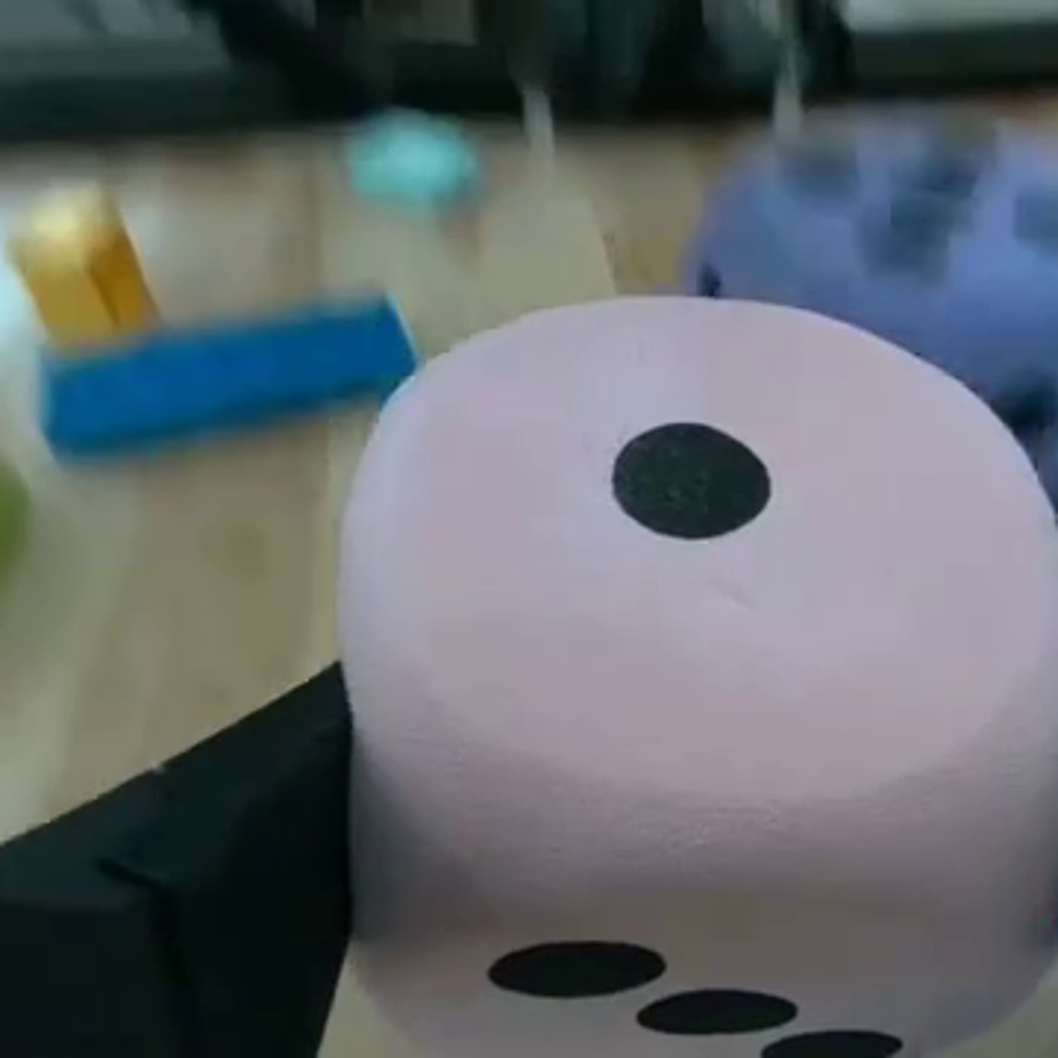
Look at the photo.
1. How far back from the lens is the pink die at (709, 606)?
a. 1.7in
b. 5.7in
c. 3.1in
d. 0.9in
c
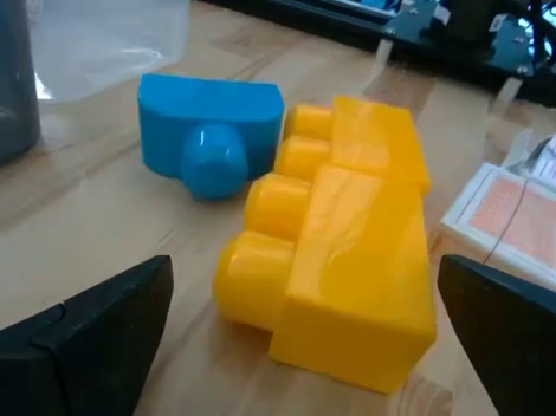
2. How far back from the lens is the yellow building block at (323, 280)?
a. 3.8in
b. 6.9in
a
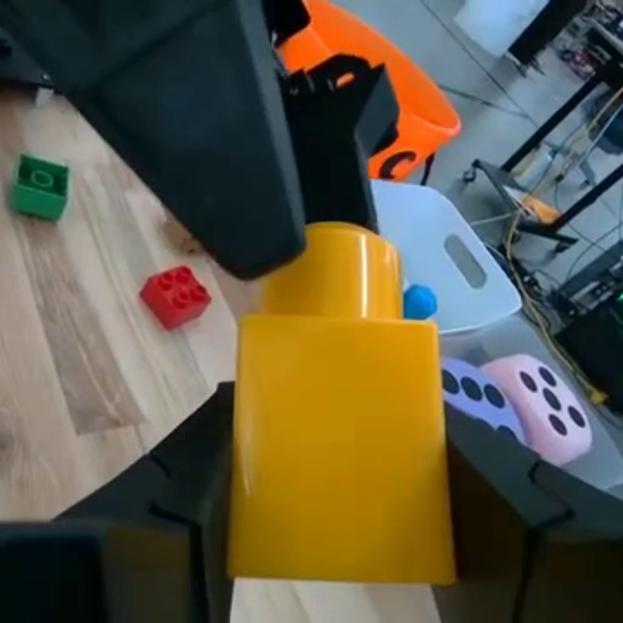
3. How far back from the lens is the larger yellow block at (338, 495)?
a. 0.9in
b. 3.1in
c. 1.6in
b
